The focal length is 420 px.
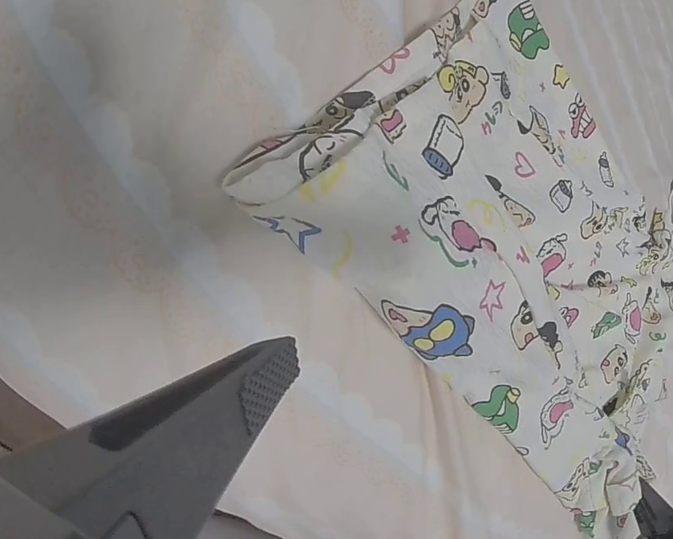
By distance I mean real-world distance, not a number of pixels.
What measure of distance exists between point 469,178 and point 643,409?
1.523 feet

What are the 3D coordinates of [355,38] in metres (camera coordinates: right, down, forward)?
(0.004, -0.117, 0.196)

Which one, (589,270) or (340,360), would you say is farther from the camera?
(589,270)

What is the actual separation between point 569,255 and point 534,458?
0.573 ft

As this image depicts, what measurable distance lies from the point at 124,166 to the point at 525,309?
22.3 centimetres

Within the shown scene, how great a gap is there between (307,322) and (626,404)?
0.40 metres

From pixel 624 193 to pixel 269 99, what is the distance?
35.4 cm

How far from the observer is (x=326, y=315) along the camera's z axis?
20.6cm

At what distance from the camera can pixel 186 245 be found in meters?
0.17

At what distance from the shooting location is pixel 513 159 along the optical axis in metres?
0.26

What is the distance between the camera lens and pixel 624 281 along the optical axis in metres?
0.37

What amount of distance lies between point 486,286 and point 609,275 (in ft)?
0.77

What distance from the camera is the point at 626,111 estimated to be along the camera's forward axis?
0.36m

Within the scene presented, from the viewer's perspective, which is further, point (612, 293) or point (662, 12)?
point (662, 12)

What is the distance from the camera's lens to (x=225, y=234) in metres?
0.18

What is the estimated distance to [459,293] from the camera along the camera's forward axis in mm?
213

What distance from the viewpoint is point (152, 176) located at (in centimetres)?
16.1

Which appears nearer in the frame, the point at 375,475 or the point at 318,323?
the point at 318,323

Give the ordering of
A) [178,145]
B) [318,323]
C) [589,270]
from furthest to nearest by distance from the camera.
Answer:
[589,270] > [318,323] > [178,145]

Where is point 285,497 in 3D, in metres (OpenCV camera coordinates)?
(-0.032, 0.119, 0.223)

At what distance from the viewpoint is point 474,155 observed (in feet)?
0.79

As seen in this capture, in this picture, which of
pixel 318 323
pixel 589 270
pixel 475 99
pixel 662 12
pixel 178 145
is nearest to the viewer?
pixel 178 145

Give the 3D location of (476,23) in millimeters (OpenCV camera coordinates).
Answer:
(80, -150, 215)
